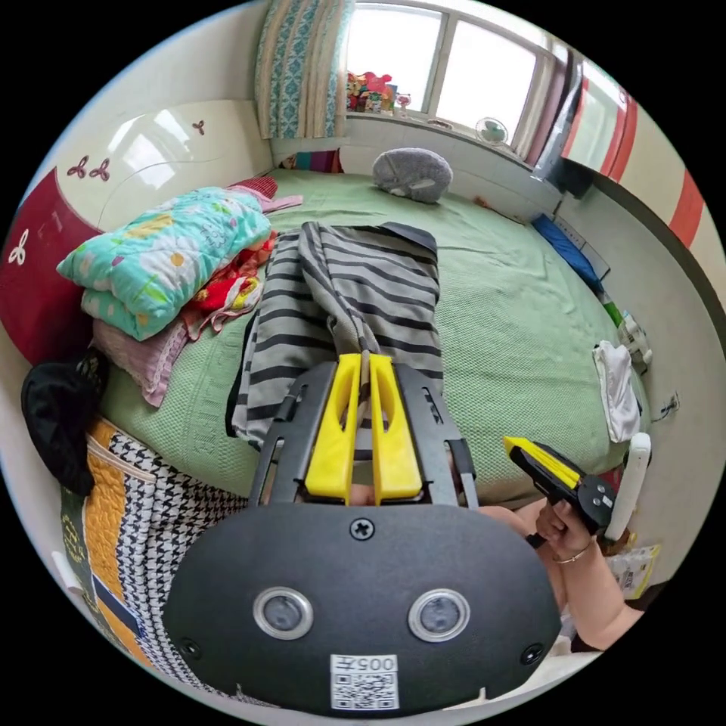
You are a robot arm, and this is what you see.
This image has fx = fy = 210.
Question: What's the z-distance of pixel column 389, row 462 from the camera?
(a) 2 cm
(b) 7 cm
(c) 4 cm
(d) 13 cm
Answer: (b) 7 cm

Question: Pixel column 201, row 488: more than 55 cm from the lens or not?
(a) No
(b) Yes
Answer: (a) No

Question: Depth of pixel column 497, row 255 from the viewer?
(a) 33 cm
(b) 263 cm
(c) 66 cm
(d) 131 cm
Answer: (c) 66 cm

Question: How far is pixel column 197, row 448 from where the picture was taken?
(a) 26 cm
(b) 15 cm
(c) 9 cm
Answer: (a) 26 cm

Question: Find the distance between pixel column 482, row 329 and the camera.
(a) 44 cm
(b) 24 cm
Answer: (a) 44 cm

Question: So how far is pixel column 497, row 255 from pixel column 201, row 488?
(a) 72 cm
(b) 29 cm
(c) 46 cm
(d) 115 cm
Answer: (d) 115 cm

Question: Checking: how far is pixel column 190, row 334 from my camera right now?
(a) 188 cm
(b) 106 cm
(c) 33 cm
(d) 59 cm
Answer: (c) 33 cm

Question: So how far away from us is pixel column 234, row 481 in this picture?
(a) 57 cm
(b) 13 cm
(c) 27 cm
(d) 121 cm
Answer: (c) 27 cm

